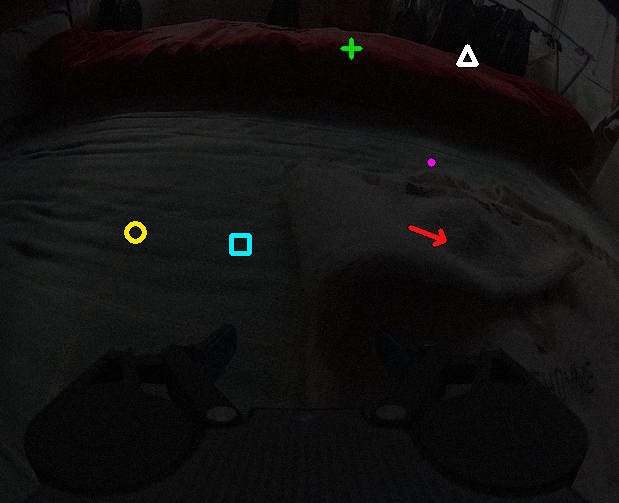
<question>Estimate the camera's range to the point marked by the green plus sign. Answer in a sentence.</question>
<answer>From the lens, the point marked by the green plus sign is about 0.484 meters away.</answer>
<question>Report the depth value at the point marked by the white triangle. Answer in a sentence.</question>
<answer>The distance between the lens and the point marked by the white triangle is 0.912 meters.</answer>
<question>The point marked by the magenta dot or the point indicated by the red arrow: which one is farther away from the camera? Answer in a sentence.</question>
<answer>Of the point marked by the magenta dot and the point indicated by the red arrow, the one farther from the camera is the point marked by the magenta dot.</answer>
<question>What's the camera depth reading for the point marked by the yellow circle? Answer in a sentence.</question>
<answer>The distance between the lens and the point marked by the yellow circle is 0.235 meters.</answer>
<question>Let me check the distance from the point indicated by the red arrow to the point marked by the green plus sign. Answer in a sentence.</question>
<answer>The direct distance between the point indicated by the red arrow and the point marked by the green plus sign works out to 0.504 meters.</answer>
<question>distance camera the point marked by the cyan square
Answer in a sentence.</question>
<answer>Measured from the camera, the point marked by the cyan square is 0.241 meters away.</answer>
